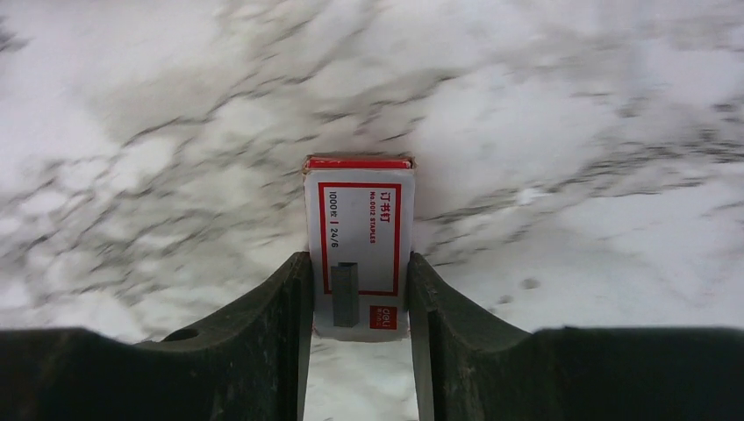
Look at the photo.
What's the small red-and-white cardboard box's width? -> 3.6 cm
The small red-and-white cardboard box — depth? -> 12.7 cm
